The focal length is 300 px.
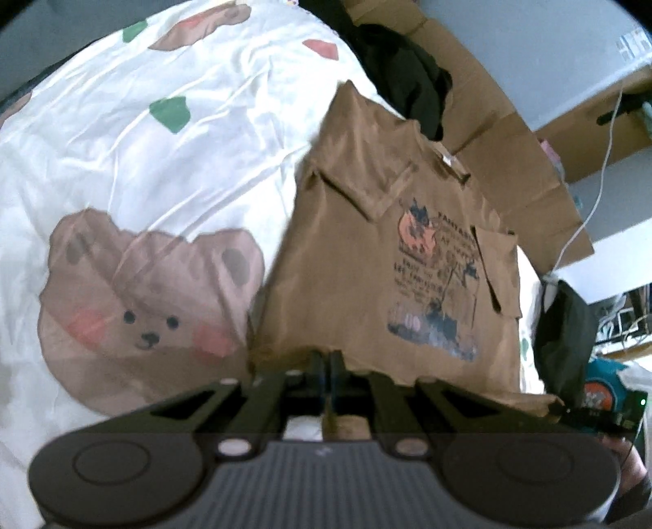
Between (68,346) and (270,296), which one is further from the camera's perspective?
(270,296)

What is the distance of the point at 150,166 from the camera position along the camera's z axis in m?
0.248

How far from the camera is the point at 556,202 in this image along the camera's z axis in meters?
0.573

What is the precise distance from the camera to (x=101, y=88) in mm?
229

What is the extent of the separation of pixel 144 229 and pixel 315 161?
21.9 centimetres

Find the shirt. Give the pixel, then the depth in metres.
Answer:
(346, 265), 0.342 metres

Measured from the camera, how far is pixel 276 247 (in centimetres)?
29.7

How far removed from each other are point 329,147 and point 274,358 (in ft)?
0.915

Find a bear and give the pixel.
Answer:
(151, 309)

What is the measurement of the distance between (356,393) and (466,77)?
29.25 inches

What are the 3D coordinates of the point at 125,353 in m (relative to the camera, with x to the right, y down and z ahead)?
(-0.162, 0.052, 0.205)

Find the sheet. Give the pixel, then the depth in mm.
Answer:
[122,163], 233 mm

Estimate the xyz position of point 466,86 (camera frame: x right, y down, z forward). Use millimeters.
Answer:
(336, -476, 529)

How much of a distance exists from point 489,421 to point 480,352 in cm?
44.8

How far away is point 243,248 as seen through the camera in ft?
0.907

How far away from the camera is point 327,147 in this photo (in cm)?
37.1

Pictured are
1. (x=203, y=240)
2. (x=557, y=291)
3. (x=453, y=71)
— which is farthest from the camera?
(x=557, y=291)

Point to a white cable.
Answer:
(602, 178)

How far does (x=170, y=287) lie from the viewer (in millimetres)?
237

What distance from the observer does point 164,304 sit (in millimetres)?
231

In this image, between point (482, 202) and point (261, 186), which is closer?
point (261, 186)
